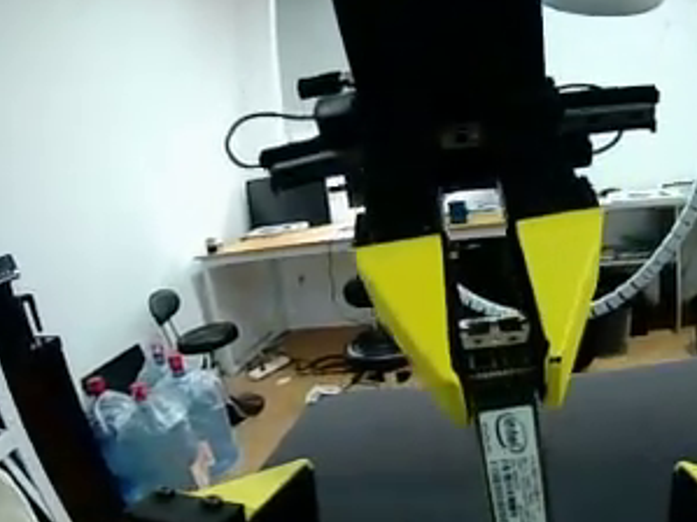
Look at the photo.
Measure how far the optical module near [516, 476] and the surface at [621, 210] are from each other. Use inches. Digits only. 107.7
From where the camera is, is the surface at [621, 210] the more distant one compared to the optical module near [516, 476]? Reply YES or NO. YES.
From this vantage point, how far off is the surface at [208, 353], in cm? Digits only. 227.9
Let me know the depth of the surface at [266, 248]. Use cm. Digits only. 260.3
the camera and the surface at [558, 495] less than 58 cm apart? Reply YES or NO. YES.
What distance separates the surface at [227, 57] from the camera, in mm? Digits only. 3093
